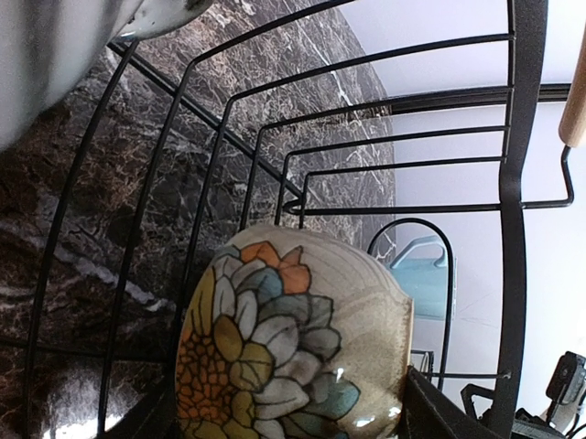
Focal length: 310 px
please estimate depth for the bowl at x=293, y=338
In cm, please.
Somewhere near 7.8 cm.
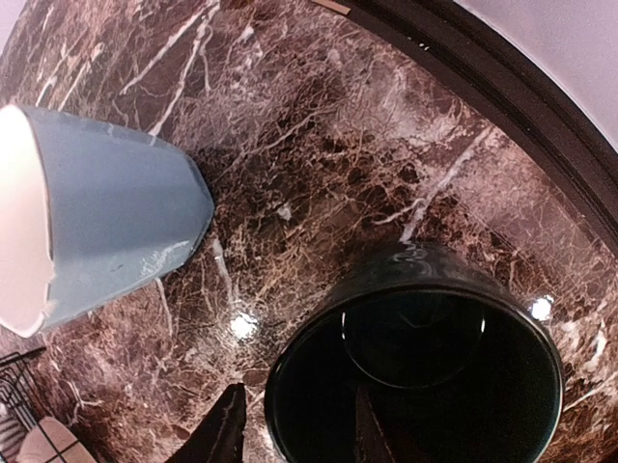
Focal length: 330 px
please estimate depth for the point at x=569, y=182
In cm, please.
Somewhere near 12.7 cm.
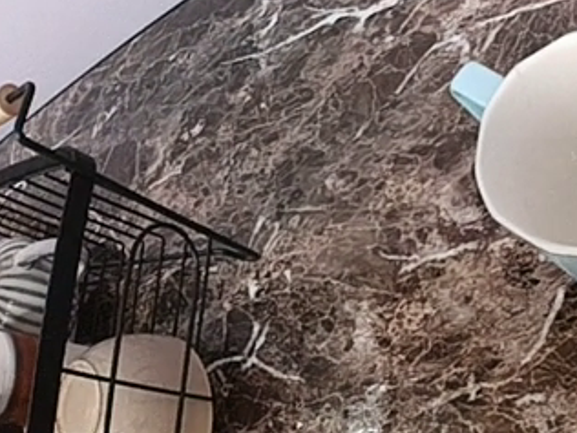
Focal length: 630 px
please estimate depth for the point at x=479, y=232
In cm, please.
Somewhere near 32.3 cm.
